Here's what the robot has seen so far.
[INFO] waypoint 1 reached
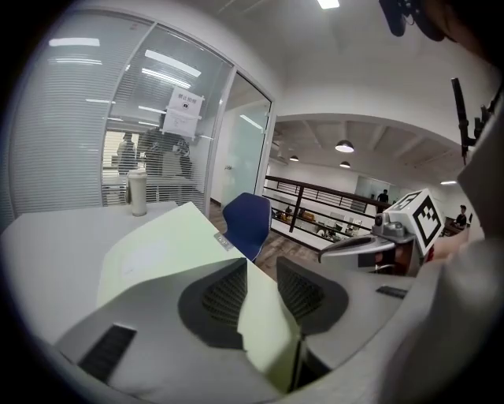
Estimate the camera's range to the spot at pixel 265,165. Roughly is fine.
7 feet.
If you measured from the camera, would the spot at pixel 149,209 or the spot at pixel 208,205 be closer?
The spot at pixel 149,209.
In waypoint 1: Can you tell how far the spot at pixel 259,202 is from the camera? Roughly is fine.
3 feet.
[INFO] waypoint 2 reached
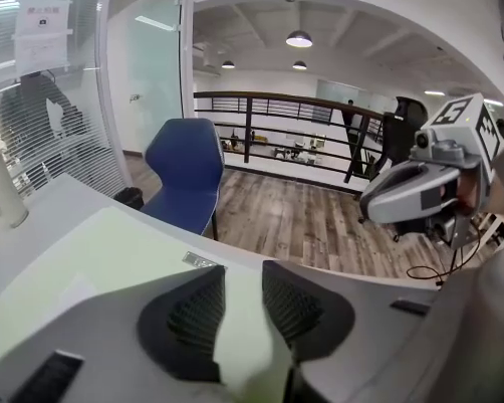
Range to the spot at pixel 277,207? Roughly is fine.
5 feet.
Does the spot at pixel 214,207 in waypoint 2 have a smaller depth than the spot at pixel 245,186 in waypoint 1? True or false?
True.
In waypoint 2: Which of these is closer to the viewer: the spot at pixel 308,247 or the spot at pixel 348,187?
The spot at pixel 308,247.
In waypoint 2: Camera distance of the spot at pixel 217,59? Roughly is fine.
11 feet.
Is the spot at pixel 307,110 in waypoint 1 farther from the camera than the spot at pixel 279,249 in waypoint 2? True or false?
True.
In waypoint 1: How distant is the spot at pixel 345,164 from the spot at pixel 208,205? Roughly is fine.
20 feet.
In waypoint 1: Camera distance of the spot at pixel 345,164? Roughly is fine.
16 feet.
